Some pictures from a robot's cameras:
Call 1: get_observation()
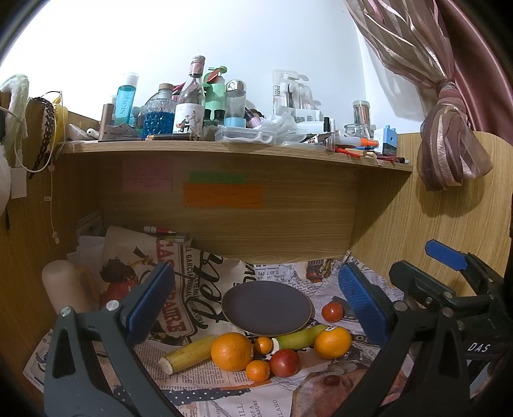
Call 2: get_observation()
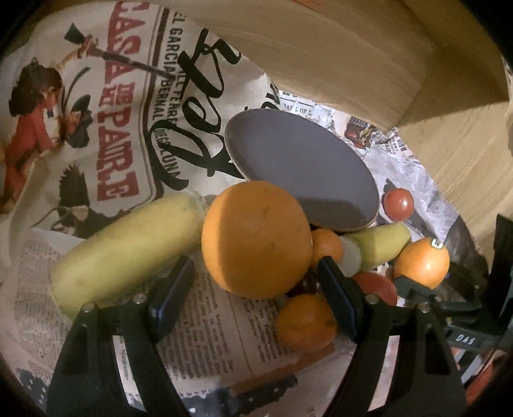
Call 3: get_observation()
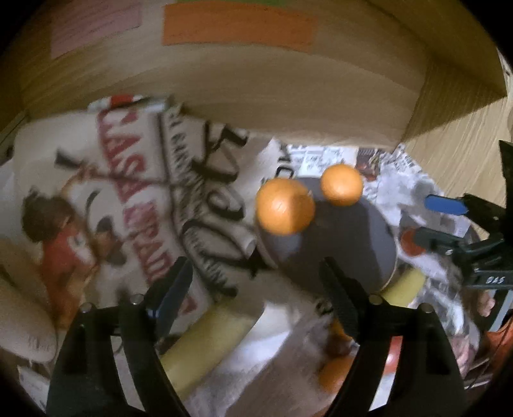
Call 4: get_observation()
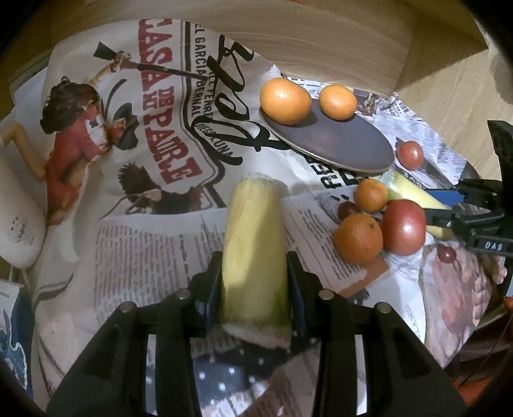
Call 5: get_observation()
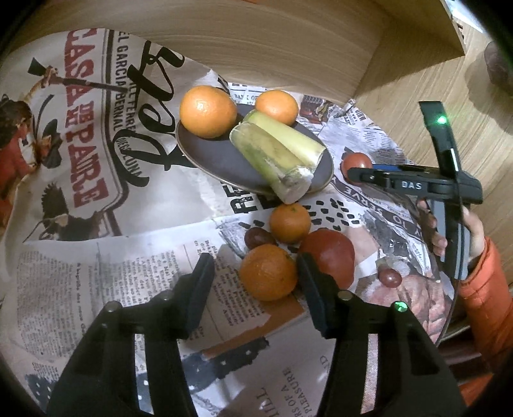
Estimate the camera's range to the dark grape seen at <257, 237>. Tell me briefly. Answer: Roughly 14.4 cm from the viewpoint.
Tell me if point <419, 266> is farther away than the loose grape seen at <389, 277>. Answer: Yes.
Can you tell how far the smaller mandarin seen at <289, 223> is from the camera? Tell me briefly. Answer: It's 14.9 cm away.
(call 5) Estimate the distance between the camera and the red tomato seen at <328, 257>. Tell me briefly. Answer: It's roughly 11.7 cm from the lens.
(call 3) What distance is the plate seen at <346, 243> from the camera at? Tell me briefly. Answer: Its depth is about 22.8 cm.
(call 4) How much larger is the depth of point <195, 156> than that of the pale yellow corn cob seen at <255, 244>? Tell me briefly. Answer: Depth difference is 8.9 cm.
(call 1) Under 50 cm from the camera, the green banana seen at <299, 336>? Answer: Yes.
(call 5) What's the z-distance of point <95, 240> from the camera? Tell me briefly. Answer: The depth is 11.3 cm.
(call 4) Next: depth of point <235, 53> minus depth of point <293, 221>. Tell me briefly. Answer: Point <235, 53> is farther by 4.1 cm.
